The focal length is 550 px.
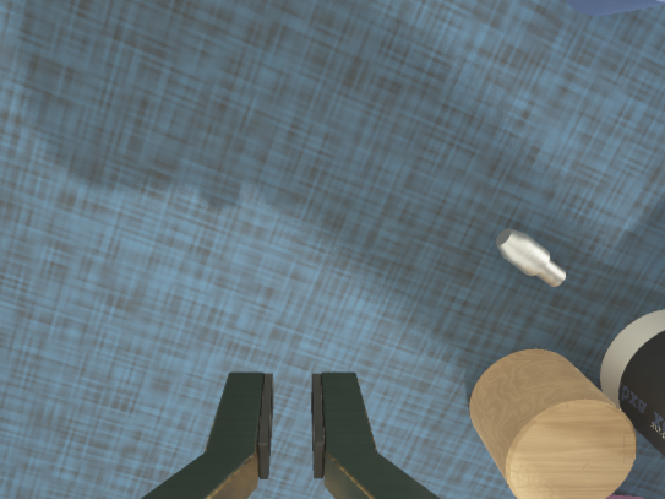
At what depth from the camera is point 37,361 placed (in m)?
0.24

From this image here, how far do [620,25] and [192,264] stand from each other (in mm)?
198

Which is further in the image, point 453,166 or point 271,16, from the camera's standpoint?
point 453,166

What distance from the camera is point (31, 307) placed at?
232mm

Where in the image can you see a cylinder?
(551, 432)

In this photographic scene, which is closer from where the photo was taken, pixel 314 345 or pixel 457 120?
pixel 457 120

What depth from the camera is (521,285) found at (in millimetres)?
254

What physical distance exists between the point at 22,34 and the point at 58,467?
190 mm

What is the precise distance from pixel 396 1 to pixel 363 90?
0.03m

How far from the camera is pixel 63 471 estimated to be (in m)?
0.26

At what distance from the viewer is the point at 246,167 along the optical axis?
224mm

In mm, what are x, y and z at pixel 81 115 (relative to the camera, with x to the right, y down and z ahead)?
(-97, -51, 211)

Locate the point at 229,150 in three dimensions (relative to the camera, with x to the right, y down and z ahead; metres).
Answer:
(-0.041, -0.040, 0.222)

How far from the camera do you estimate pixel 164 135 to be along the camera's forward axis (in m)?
0.22

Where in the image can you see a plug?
(529, 256)

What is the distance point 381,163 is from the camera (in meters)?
0.23

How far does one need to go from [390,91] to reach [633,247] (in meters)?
0.13

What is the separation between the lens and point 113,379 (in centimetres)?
24.6

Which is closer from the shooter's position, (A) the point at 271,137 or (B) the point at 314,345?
(A) the point at 271,137
